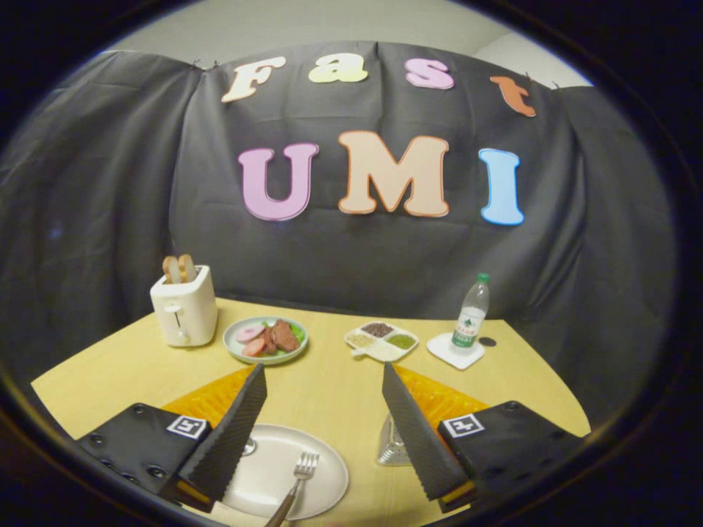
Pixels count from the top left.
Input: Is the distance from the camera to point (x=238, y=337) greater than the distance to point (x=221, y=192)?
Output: Nope
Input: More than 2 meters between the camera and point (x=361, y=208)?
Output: Nope
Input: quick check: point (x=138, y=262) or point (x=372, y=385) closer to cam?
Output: Point (x=372, y=385)
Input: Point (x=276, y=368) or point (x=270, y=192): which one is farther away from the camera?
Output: Point (x=270, y=192)
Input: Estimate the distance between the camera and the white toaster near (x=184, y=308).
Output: Approximately 0.428 meters
